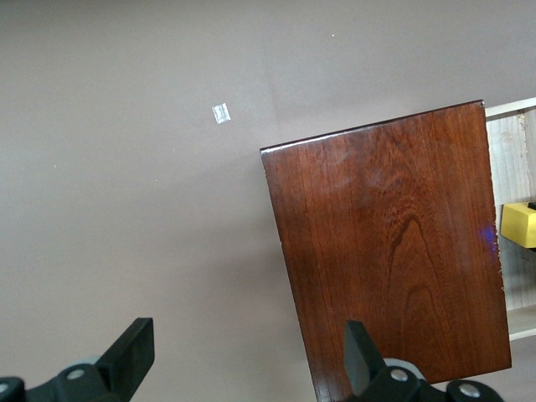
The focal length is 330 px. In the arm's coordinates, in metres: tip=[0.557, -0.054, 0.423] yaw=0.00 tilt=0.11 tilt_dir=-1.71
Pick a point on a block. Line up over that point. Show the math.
Block: at (520, 225)
Where the gripper would land: (268, 193)
Error right in the image ≈ 0.344 m
Error up in the image ≈ -0.024 m
Image right, in the arm's axes = (cos(yaw), sin(yaw)) = (cos(0.00), sin(0.00)) = (1.000, 0.000)
Image up, in the arm's axes = (-sin(yaw), cos(yaw)) = (0.000, 1.000)
Move = error right · image right + error up · image up = 0.344 · (1.000, 0.000) + (-0.024) · (0.000, 1.000) = (0.344, -0.024) m
New position = tip + move = (0.557, -0.054) + (0.344, -0.024) = (0.901, -0.078) m
Length of the move = √(0.344² + (-0.024)²) = 0.345 m
Lined up to begin with (within 0.02 m)? 0.345 ≥ 0.02, so no
